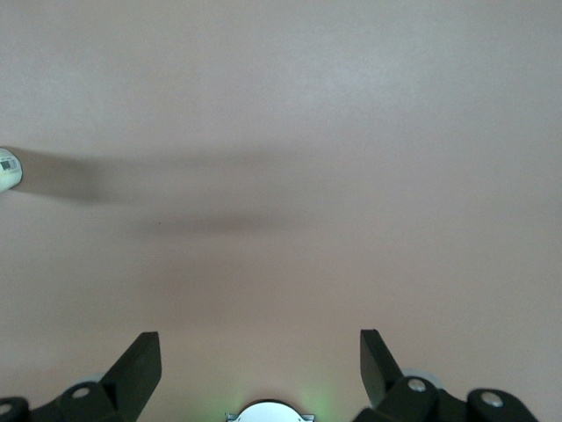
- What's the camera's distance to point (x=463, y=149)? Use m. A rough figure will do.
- Approximately 0.55 m.
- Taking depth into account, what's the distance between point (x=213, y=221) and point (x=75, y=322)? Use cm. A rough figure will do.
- Somewhere around 35 cm.
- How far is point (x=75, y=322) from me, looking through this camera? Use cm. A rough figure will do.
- Approximately 65 cm.
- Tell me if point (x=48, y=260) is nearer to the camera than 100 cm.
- yes
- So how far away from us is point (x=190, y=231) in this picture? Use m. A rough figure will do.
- It's about 0.59 m away.
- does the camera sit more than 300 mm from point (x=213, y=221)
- yes
